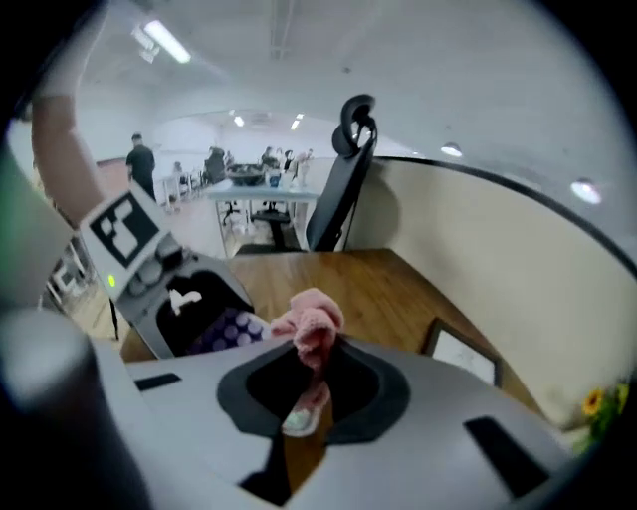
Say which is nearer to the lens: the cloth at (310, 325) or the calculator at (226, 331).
The cloth

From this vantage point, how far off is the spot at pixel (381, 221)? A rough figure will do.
477mm

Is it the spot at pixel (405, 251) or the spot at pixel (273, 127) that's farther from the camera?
The spot at pixel (273, 127)

